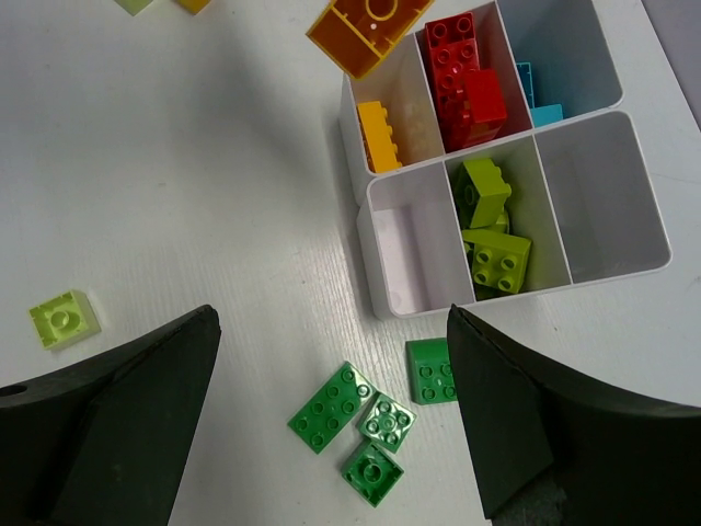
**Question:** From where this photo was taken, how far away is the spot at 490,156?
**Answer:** The spot at 490,156 sits about 10.9 in away.

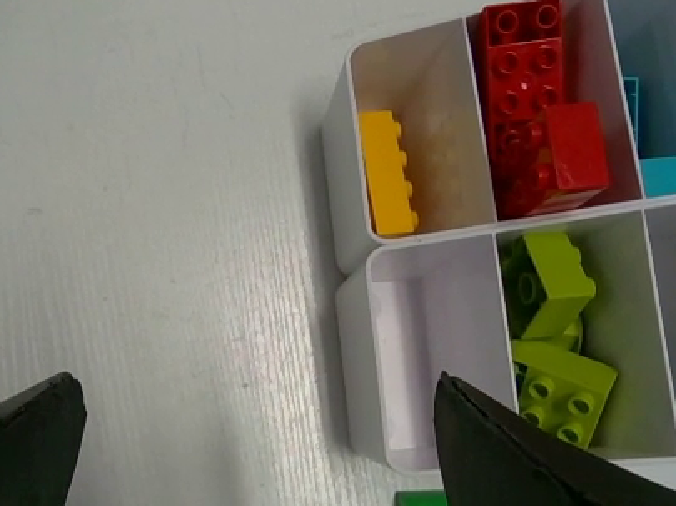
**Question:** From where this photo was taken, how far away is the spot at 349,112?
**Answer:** The spot at 349,112 sits about 11.7 in away.

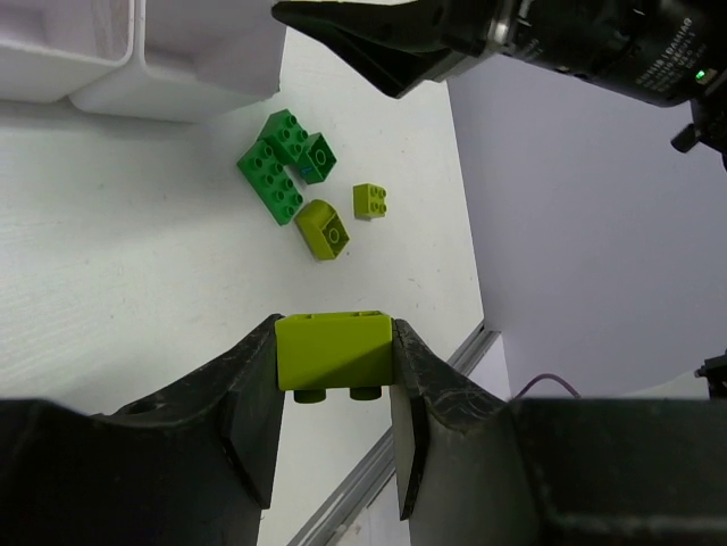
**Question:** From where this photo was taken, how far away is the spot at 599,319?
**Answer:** The spot at 599,319 sits about 29.1 in away.

